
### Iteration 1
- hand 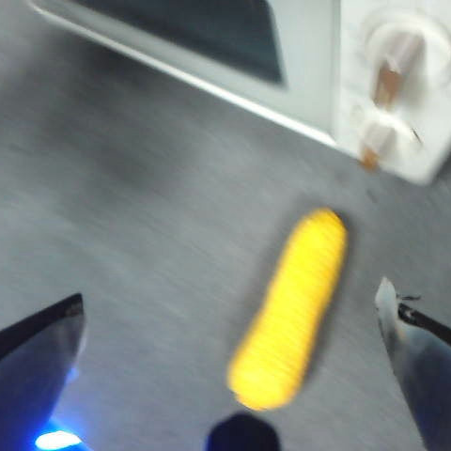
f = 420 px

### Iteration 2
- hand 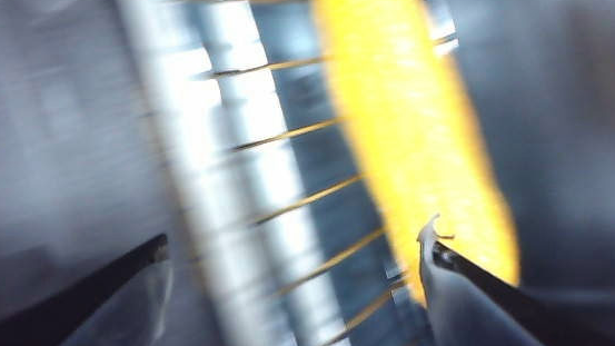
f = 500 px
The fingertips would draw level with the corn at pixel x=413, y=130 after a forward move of 6.5 cm.
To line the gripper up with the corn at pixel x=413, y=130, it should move 4.4 cm to the right and 1.1 cm up.
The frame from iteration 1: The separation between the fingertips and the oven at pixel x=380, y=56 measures 10.5 cm.
